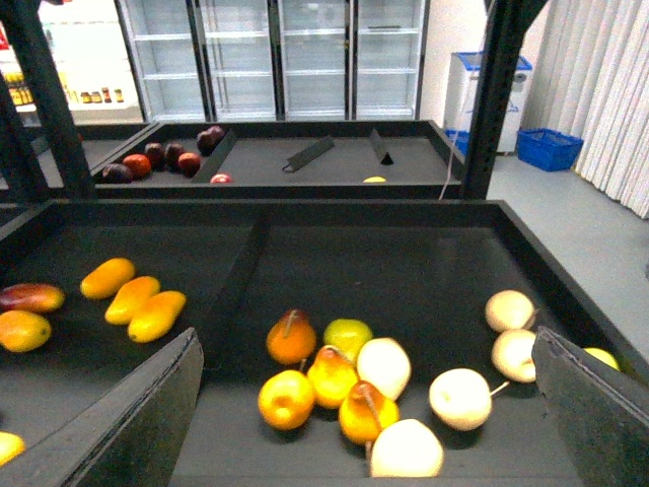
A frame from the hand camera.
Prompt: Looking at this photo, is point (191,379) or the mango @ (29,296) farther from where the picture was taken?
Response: the mango @ (29,296)

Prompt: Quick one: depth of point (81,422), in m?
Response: about 0.068 meters

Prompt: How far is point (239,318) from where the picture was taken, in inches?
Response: about 30.1 inches

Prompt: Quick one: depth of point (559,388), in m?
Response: about 0.089 meters

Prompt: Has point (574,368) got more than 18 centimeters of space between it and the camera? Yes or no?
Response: no

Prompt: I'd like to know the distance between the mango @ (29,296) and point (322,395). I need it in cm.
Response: about 60.7 centimeters

